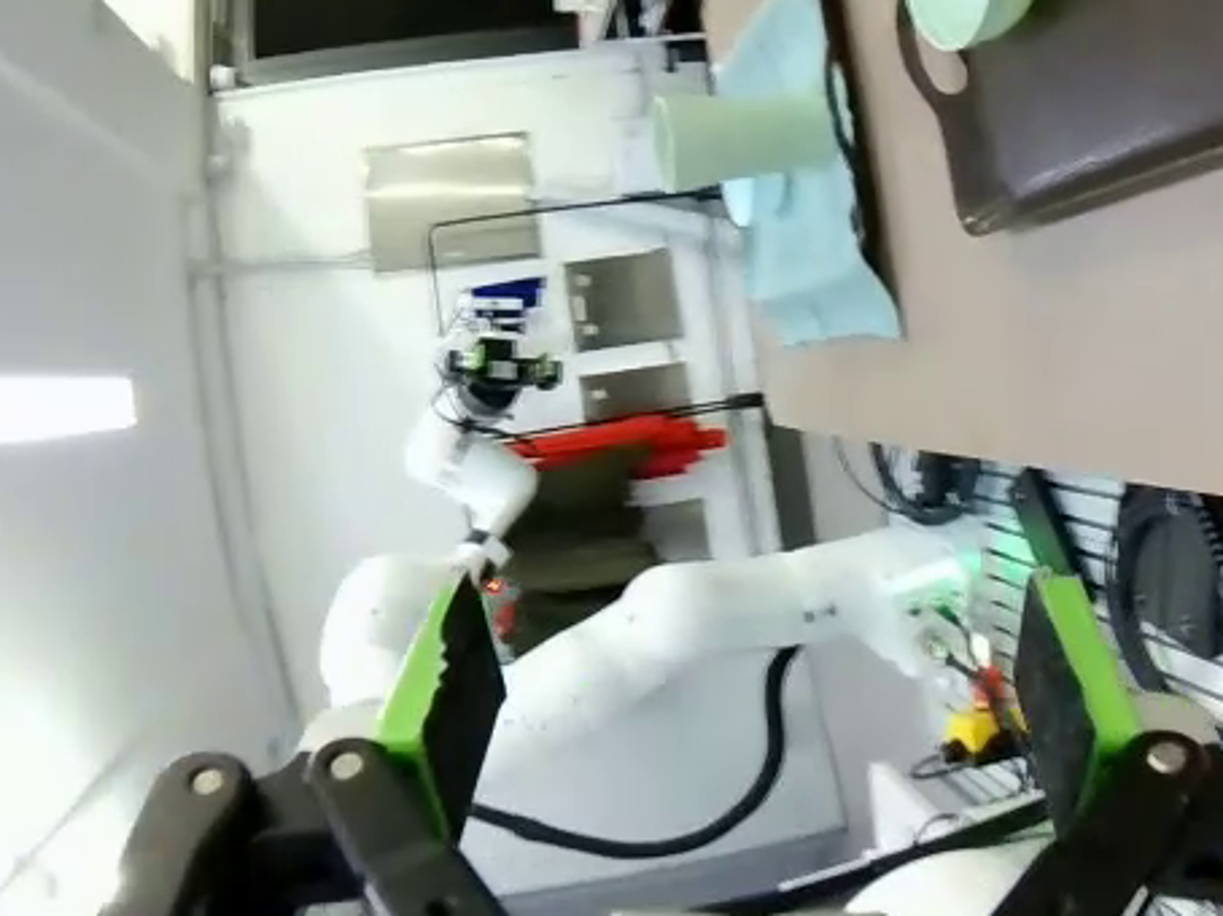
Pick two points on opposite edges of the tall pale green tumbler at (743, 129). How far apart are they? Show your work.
Physical size: about 7.2 cm
Endpoints: (740, 97), (749, 177)
Size in the image = sqrt((749 - 740)^2 + (177 - 97)^2) = 81 px
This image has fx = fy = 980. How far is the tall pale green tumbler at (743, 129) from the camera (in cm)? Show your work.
Depth = focal length * physical size / size in the image = 980 * 7.2 / 81 = 87.1 cm
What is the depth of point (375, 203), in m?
4.21
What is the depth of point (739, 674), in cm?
438.6
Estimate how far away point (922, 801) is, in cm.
115.7
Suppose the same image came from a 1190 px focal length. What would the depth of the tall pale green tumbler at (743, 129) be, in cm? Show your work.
Depth = focal length * physical size / size in the image = 1190 * 7.2 / 81 = 105.8 cm
